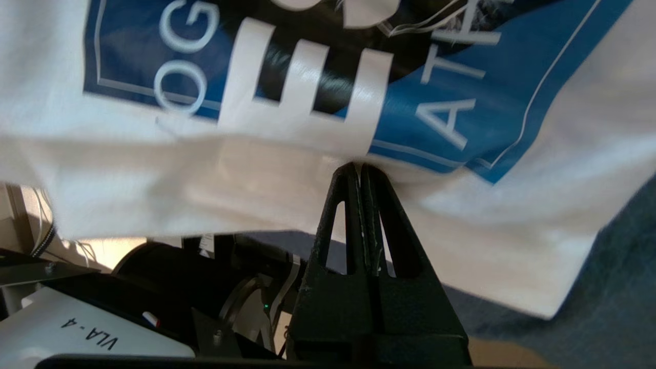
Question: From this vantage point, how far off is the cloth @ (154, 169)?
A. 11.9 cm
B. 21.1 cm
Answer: A

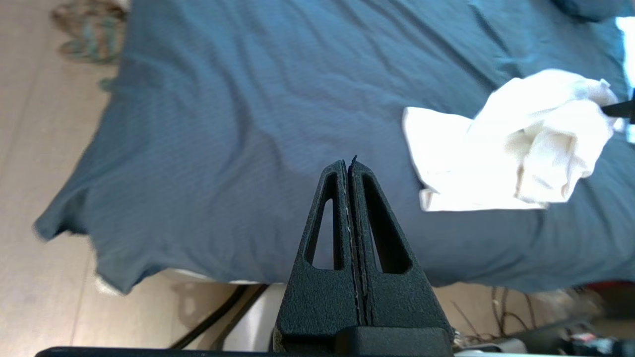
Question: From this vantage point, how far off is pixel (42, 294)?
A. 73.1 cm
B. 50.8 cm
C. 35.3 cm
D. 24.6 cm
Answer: A

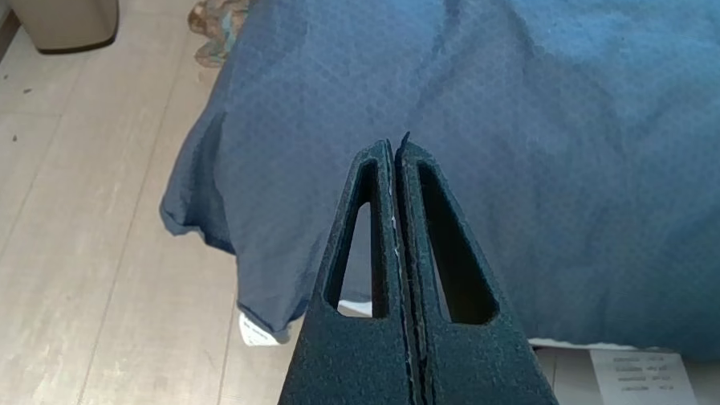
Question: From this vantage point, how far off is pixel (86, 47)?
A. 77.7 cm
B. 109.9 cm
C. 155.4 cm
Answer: B

